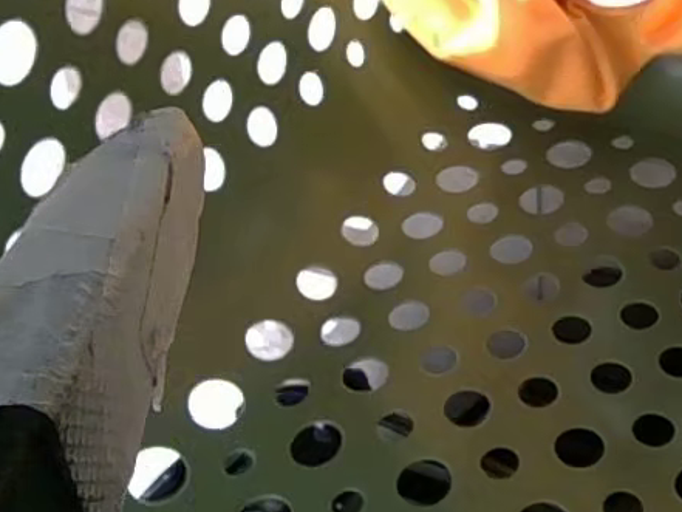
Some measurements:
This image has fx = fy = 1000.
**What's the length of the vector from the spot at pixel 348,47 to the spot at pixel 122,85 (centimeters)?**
Roughly 11.3 centimeters.

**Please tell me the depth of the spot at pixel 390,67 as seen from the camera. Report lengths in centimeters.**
37.9 centimeters or so.

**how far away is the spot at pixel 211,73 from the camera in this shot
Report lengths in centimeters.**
Estimated at 31.2 centimeters.

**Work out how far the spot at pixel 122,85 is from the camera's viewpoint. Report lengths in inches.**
The spot at pixel 122,85 sits about 10.9 inches away.

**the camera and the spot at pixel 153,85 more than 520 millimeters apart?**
No.

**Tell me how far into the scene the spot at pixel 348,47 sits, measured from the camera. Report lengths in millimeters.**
That's 368 millimeters.

